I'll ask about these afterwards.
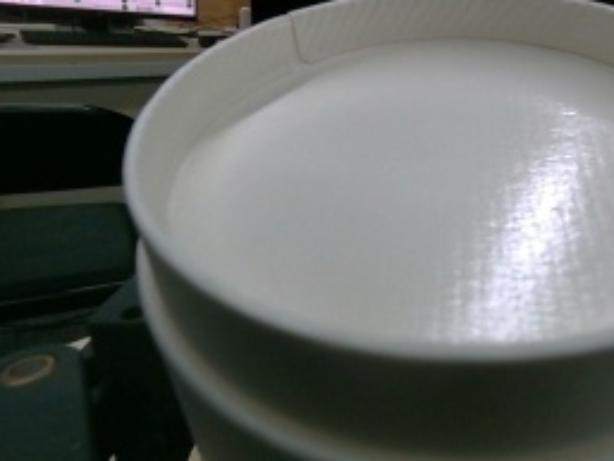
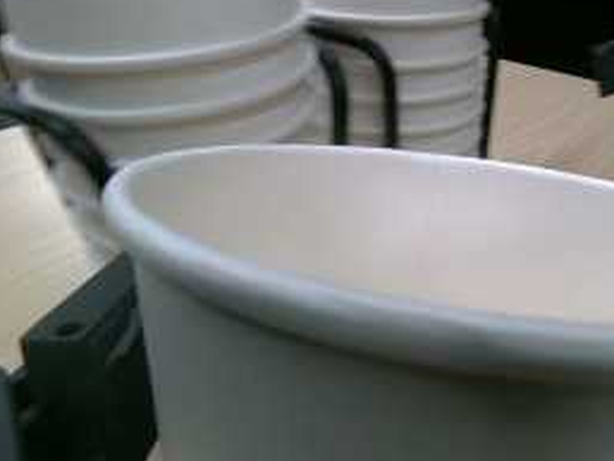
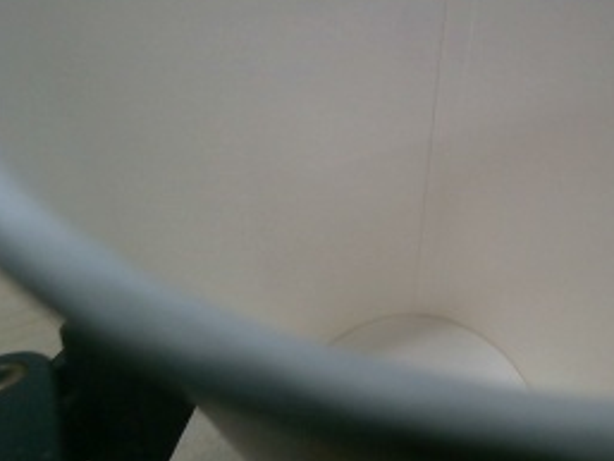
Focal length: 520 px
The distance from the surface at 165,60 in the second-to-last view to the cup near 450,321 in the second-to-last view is 0.11m.
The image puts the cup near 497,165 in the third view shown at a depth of 0.12m.
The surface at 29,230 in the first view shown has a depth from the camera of 1.21m.
